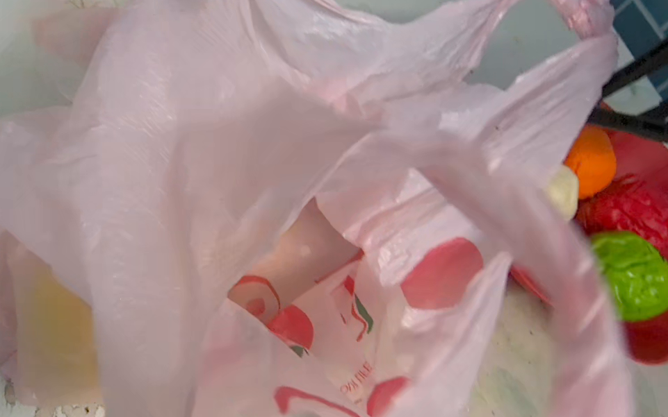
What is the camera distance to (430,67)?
33.4cm

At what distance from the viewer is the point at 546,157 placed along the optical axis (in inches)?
13.03

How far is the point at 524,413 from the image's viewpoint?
0.41m

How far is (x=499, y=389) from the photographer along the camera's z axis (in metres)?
0.41

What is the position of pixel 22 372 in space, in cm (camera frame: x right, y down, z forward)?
(-19.6, 9.7, 25.3)

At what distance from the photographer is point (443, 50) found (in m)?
0.34

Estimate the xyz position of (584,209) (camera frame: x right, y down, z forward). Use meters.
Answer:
(0.219, 0.004, 0.502)

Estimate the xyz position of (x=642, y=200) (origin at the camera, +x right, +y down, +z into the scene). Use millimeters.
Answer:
(257, -4, 490)

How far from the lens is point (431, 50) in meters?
0.33

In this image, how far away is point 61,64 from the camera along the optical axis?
367 mm

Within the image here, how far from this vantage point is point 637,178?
0.51 metres

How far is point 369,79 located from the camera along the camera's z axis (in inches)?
12.40
